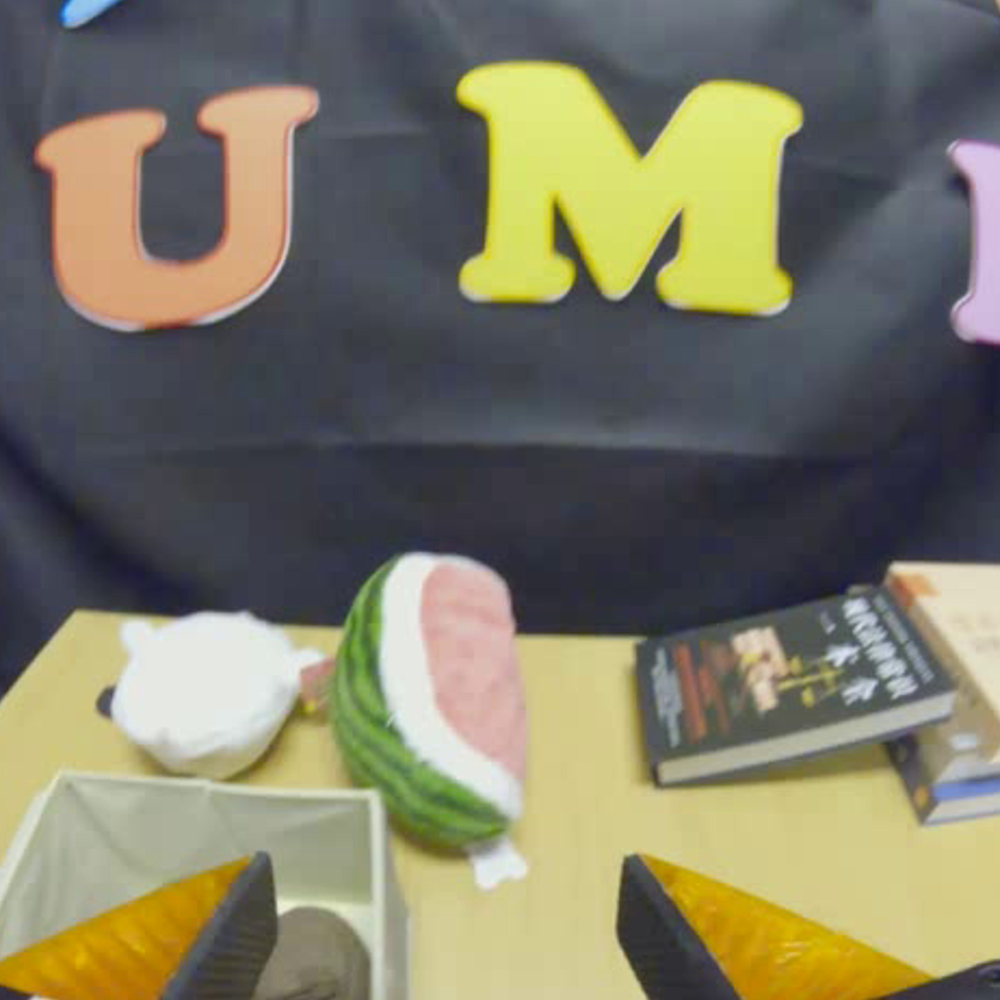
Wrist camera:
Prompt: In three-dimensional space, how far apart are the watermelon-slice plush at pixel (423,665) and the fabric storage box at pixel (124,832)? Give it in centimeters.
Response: 24.4 centimeters.

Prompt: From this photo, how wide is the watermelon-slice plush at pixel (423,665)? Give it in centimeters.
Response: 13.6 centimeters.

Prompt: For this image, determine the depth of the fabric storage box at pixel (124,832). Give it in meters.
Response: 0.359 meters.

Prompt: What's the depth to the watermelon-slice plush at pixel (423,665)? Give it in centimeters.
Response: 48.7 centimeters.

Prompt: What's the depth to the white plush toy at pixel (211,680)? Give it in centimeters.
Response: 51.0 centimeters.

